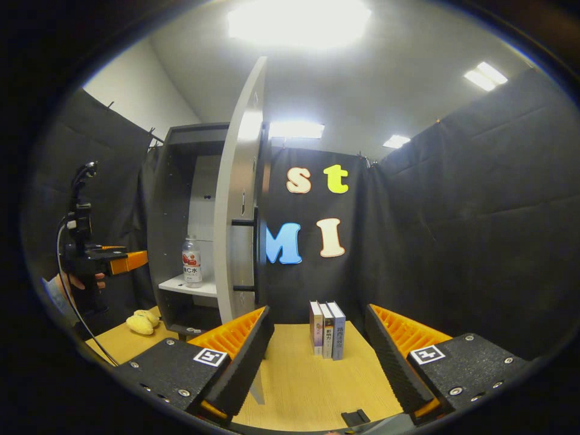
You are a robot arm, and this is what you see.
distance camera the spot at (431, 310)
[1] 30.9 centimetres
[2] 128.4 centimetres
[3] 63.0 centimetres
[3]
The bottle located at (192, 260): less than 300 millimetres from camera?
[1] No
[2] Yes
[1]
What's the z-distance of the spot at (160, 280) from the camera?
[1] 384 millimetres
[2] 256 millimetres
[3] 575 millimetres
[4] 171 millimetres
[3]
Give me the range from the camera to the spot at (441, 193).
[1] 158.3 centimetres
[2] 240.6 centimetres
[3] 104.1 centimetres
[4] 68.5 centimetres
[4]
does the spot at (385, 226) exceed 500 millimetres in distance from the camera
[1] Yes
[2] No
[1]
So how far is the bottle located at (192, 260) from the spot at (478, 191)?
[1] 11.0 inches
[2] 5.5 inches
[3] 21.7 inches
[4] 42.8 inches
[4]
